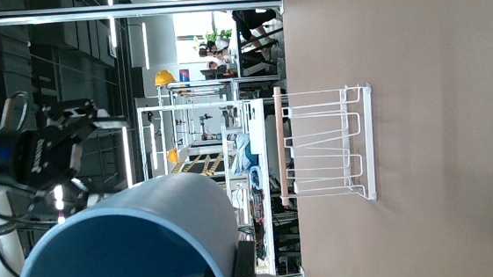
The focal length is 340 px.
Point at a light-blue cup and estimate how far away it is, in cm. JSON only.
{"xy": [154, 236], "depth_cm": 19.8}
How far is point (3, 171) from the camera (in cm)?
37.3
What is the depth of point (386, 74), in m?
0.603
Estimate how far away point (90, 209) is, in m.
0.128
